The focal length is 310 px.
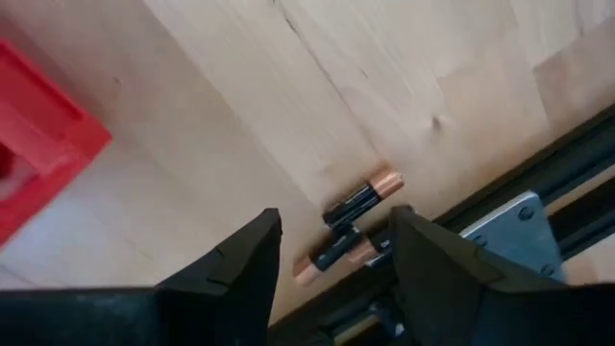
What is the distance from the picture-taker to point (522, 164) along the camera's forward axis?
7.56 inches

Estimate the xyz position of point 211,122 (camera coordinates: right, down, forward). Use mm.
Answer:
(-47, -25, 155)

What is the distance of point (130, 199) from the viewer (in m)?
0.164

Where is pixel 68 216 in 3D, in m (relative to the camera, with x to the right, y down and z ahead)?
(-0.124, 0.023, 0.162)

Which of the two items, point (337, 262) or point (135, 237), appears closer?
point (135, 237)

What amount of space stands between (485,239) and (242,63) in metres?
0.166

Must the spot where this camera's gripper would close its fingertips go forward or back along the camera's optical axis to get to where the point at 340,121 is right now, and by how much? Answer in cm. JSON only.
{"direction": "forward", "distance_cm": 5.6}

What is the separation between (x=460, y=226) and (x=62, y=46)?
0.220m

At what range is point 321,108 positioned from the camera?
0.527ft

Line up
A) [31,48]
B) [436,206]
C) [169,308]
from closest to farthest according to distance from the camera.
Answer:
[169,308] < [31,48] < [436,206]

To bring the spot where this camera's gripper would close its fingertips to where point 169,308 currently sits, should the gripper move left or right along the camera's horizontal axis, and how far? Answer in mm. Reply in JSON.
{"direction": "left", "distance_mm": 26}

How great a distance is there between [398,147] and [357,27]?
0.221ft

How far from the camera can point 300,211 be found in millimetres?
183

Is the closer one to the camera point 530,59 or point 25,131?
point 25,131

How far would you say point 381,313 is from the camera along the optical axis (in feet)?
0.631

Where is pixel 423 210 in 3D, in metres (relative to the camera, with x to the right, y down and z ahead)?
(0.073, 0.024, 0.196)

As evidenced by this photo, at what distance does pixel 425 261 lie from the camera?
81 mm

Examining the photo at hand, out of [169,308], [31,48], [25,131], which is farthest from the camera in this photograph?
[31,48]

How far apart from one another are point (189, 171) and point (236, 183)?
25 mm

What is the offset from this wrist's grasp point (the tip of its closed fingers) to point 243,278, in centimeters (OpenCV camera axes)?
(-2.3, 0.3, -4.6)

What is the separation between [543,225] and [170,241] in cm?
21.9

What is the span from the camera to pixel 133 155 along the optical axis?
0.155 metres

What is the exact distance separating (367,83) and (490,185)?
0.105 m

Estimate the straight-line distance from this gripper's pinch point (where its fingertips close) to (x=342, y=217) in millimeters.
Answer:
71

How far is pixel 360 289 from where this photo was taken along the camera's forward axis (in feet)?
0.641

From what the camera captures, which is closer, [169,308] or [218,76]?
[169,308]

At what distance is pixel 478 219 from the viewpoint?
0.182m
